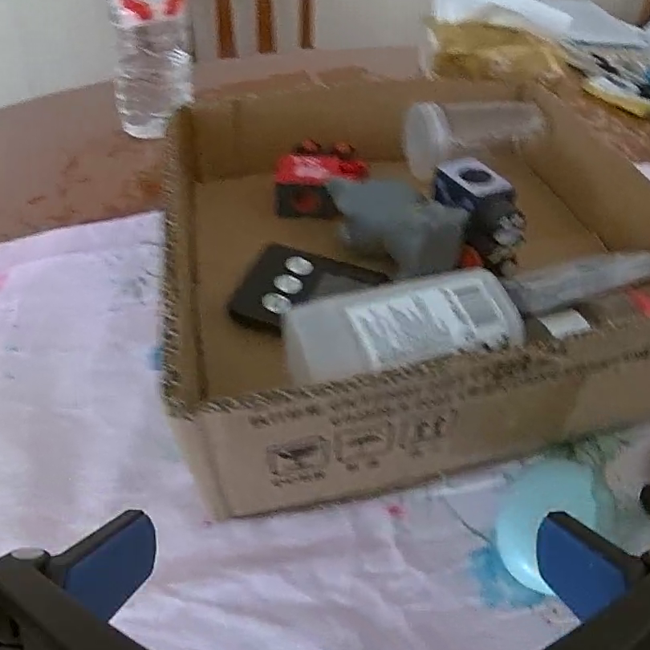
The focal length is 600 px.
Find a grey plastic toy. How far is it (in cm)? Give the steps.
Pixel: (391, 218)
Edges: (332, 197), (459, 257)
Apparent size = √((459 - 332)² + (257 - 197)²) = 140 px
Real size ≈ 7.1 cm
Distance from the camera = focal length · real size / apparent size = 600 · 7.1 / 140 = 30.4 cm
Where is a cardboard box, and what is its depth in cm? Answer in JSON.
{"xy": [262, 443], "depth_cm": 19.6}
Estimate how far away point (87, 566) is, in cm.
10.2
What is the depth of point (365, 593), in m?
0.219
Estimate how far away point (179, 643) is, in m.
0.202
